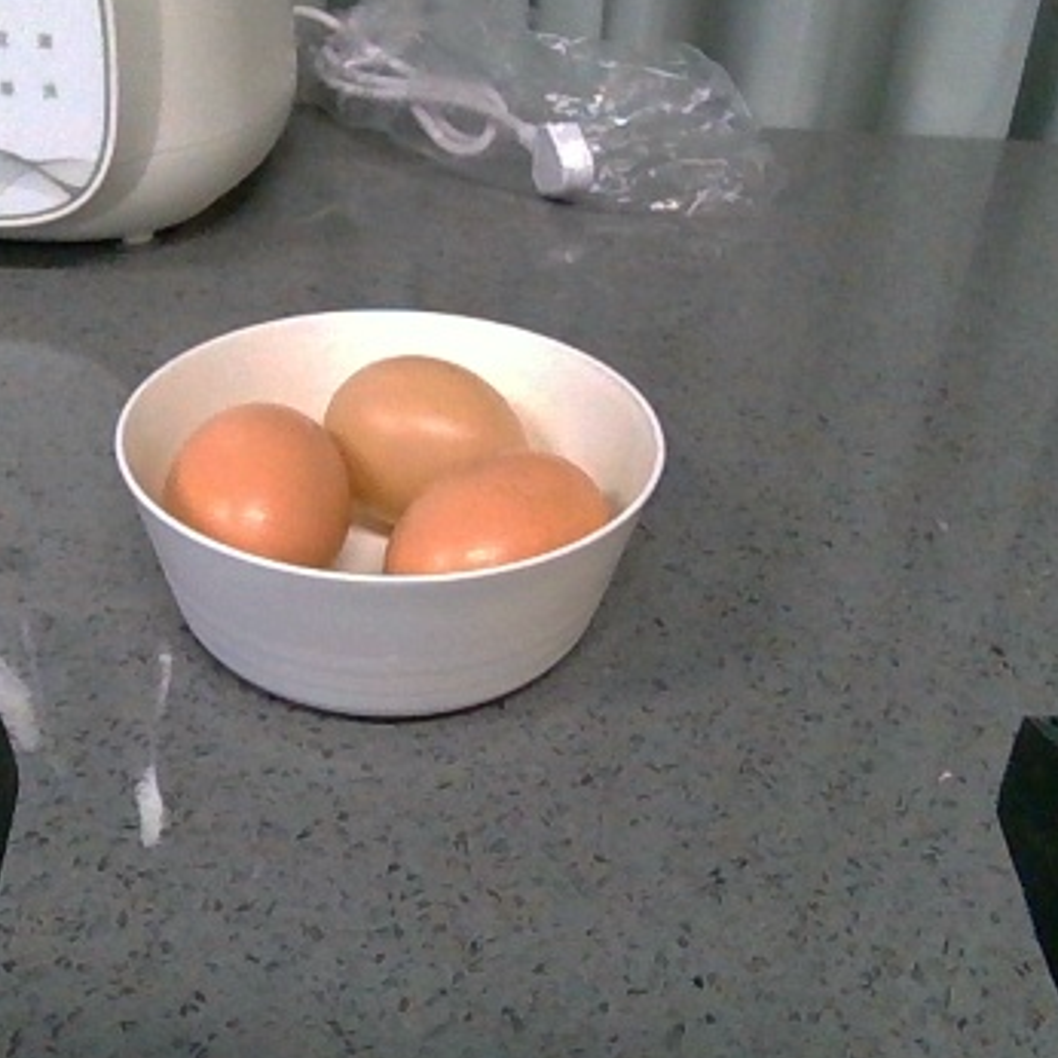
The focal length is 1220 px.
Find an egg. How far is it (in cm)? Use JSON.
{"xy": [258, 481], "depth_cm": 26.6}
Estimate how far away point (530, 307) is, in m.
0.453
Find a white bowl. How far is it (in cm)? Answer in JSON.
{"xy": [347, 640], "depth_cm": 23.4}
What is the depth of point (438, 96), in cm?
60.4
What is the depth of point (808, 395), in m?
0.395
